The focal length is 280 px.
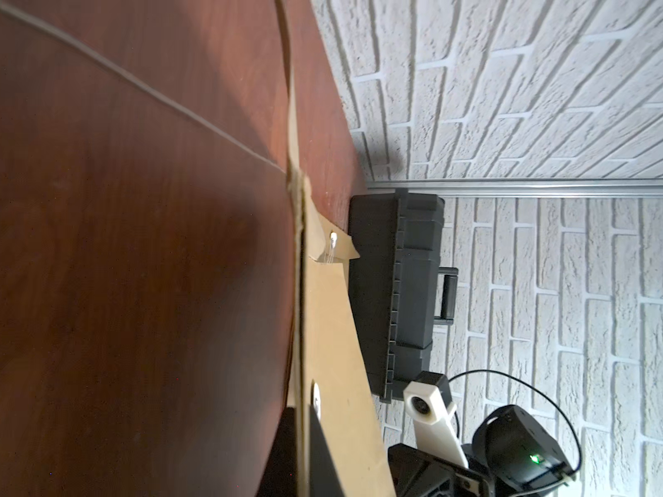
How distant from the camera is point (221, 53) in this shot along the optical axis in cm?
17.0

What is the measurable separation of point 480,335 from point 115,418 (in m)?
0.803

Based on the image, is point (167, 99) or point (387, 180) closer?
point (167, 99)

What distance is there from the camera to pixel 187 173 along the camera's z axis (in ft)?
0.484

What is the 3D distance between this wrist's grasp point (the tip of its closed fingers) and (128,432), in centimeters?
9.5

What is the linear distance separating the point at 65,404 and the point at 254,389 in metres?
0.157

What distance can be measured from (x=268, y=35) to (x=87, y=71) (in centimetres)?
16.4

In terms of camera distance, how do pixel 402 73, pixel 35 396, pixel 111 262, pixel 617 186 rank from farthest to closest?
1. pixel 617 186
2. pixel 402 73
3. pixel 111 262
4. pixel 35 396

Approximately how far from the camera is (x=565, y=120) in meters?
0.532

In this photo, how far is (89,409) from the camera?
0.103 metres

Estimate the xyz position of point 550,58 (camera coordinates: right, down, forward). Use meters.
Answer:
(0.283, -0.233, 0.409)

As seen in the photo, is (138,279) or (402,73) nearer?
(138,279)

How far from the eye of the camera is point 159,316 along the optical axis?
13.5 cm

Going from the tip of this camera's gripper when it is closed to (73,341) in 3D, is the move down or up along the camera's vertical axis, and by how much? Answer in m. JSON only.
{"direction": "up", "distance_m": 0.019}

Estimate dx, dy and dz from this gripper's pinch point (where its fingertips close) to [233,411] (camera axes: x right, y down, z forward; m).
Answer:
(-0.066, 0.066, 0.114)

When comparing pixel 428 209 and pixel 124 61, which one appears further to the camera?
pixel 428 209

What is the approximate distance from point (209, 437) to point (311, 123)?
1.025 feet

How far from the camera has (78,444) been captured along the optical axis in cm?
9.9

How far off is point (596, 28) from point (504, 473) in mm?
491

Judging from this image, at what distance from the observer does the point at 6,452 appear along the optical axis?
0.078 m

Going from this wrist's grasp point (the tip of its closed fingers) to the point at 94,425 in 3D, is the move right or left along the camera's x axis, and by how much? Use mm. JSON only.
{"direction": "left", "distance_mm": 89}

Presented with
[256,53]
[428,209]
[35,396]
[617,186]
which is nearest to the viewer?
[35,396]

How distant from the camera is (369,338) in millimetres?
583

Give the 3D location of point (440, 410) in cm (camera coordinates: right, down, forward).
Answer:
(11.6, 16.4, 31.2)

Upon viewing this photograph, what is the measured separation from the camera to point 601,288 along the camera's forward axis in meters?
0.707

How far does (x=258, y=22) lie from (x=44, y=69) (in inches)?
6.52

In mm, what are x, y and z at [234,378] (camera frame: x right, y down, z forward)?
(-75, 93, 204)
